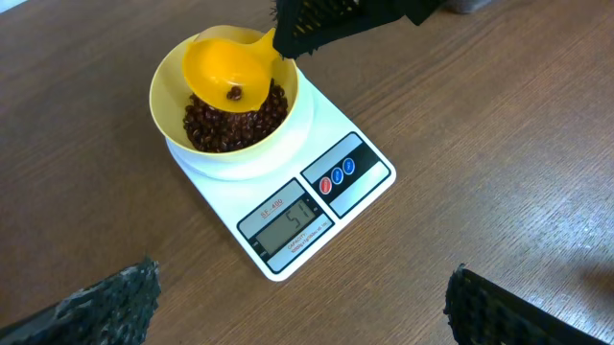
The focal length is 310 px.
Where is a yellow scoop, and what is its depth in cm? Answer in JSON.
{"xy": [226, 63], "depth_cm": 22.9}
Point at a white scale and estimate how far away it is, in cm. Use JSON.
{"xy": [284, 197], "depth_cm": 27.9}
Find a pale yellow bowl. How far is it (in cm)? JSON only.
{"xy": [169, 91], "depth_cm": 26.3}
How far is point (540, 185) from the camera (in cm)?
30.3
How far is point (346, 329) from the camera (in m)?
0.260
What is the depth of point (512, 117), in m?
0.330
